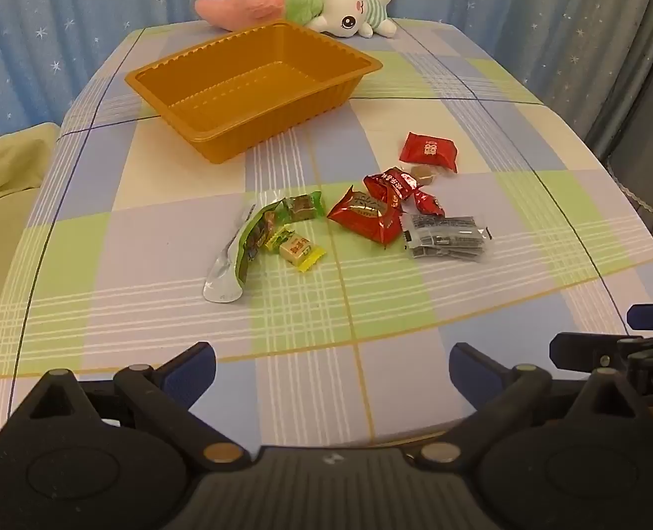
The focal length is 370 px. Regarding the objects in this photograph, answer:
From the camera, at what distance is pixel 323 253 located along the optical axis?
1.068ft

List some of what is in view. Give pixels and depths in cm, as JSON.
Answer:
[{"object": "yellow candy", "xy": [300, 250], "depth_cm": 31.8}, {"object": "green pouch", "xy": [253, 240], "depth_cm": 30.3}, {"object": "larger red packet", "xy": [428, 152], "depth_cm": 40.0}, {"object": "pink carrot", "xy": [249, 3], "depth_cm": 51.3}, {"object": "orange plastic tray", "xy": [183, 78], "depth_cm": 44.4}, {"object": "checked cloth", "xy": [392, 300], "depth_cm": 30.9}]

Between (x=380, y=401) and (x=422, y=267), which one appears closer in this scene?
(x=380, y=401)

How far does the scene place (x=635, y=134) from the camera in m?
0.983

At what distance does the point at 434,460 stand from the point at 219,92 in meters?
0.534

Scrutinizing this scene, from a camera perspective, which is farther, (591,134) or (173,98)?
(591,134)

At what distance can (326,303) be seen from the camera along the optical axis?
30.3cm

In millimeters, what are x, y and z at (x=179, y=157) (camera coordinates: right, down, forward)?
(-172, -125, 398)

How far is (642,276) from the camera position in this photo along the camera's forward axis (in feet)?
1.117

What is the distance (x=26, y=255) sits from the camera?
302mm

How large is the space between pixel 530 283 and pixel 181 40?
0.741 meters

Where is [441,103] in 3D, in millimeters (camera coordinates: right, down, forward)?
(174, -246, 509)

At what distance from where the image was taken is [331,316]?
0.975ft

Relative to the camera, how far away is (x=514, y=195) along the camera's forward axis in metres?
0.402

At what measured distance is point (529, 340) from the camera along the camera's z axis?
11.51 inches

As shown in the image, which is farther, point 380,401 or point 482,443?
point 380,401

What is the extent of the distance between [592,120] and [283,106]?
54.27 inches

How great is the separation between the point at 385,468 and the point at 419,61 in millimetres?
690
